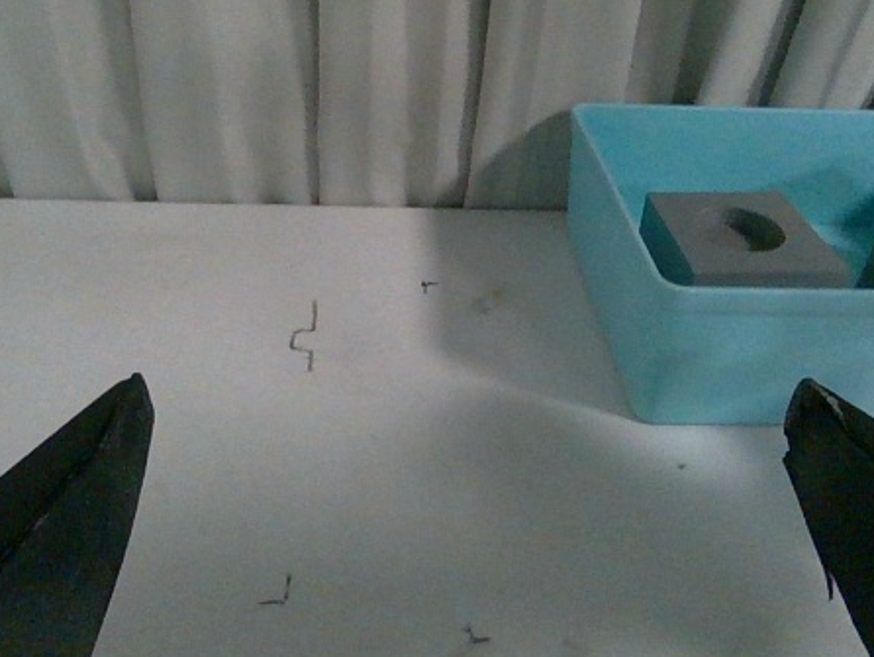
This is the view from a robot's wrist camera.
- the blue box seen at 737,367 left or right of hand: right
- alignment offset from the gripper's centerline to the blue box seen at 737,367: 18.1 centimetres to the right, then 20.4 centimetres down
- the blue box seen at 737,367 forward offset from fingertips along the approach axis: 24.3 centimetres
